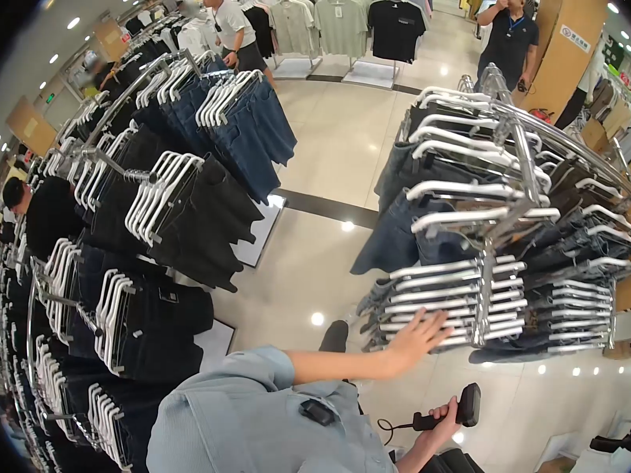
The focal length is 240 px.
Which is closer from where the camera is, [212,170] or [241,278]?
[212,170]

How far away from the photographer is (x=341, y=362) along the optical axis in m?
0.405

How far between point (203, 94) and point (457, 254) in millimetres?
1169

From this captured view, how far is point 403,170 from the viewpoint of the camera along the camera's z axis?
0.531 m

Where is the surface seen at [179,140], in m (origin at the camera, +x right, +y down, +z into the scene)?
(-0.629, -0.439, 0.928)

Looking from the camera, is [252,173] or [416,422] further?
[252,173]

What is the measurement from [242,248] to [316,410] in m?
1.509

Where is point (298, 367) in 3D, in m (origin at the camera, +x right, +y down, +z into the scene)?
(-0.036, 0.251, 0.419)

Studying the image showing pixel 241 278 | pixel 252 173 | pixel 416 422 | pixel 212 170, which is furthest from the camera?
pixel 241 278

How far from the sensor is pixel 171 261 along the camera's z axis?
803 mm

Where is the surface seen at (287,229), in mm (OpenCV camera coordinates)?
(-219, -54, 1914)

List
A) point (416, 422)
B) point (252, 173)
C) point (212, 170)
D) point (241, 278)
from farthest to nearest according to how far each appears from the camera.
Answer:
point (241, 278) > point (252, 173) > point (212, 170) > point (416, 422)

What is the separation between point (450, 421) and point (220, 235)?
1.027 meters

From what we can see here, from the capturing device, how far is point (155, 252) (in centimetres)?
73.7

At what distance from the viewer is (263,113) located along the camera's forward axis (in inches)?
42.48

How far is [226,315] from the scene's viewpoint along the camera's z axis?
5.305ft

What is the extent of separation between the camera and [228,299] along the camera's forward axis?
5.388ft

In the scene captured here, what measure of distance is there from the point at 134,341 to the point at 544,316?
1.372m

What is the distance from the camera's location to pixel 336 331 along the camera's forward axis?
1283mm

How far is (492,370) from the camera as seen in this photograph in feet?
3.738

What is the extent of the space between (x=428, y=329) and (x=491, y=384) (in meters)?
1.367

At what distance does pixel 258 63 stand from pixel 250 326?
245.2 cm
